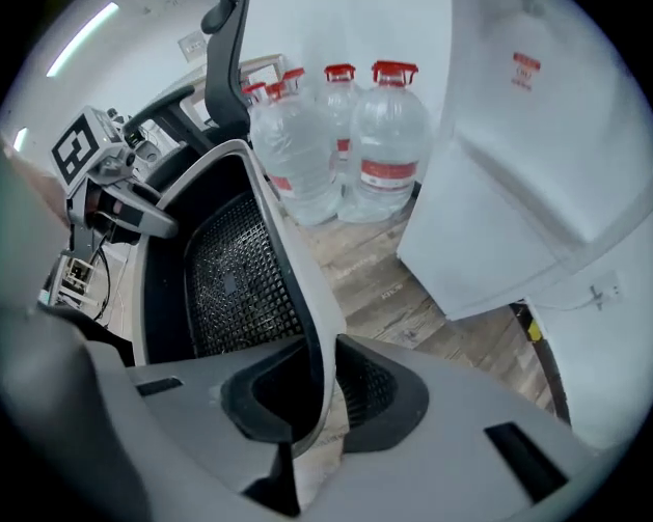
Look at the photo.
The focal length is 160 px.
Guess how far the point at x=419, y=201 is from the lens.
Answer: I'd estimate 30.8 centimeters.
Guess how far the point at x=197, y=156 is from the lens.
Answer: I'd estimate 38.0 centimeters.
Guess how far the point at x=352, y=329 is from the lens.
Answer: I'd estimate 47.5 centimeters.
Guess how far the point at x=424, y=184 is from the lens.
Answer: I'd estimate 27.0 centimeters.
Guess how far the point at x=306, y=222 is from the lens.
Answer: I'd estimate 65.5 centimeters.
Guess how far the point at x=358, y=232 is from the lens.
Answer: I'd estimate 62.0 centimeters.
